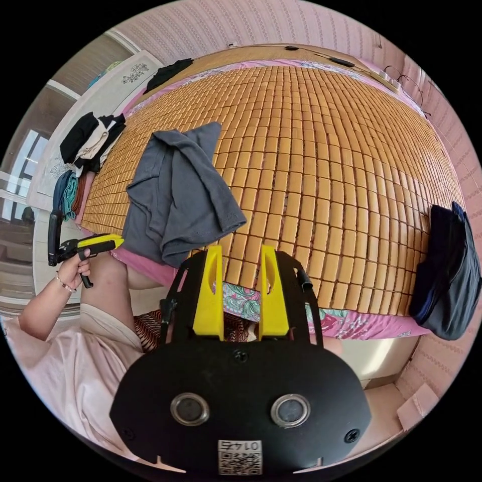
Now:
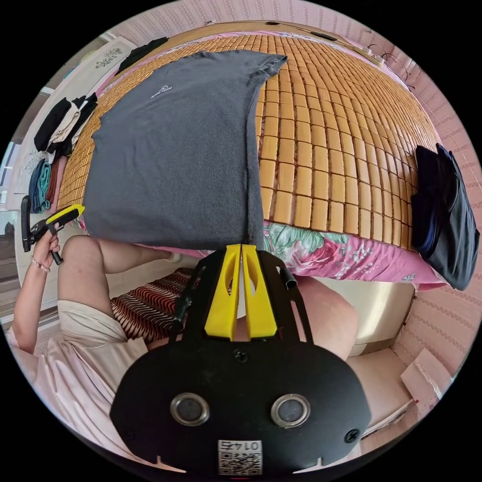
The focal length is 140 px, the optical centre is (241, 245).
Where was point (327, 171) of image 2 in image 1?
[338, 254]
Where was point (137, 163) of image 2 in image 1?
[168, 219]
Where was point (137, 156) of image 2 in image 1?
[167, 211]
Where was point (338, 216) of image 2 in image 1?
[341, 294]
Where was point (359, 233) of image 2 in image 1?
[358, 308]
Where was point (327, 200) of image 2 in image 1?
[334, 282]
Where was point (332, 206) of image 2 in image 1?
[337, 287]
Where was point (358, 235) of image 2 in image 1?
[356, 310]
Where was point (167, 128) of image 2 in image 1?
[196, 189]
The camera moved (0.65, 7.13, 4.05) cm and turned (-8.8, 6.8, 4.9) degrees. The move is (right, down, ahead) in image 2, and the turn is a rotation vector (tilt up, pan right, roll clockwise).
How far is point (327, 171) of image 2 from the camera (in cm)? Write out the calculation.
Match in image 1: (338, 254)
Lens distortion: too large to triangulate
Depth by eye ≈ 15.2 cm
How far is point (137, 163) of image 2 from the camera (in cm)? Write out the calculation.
Match in image 1: (168, 219)
Lens distortion: too large to triangulate
Depth by eye ≈ 18.5 cm
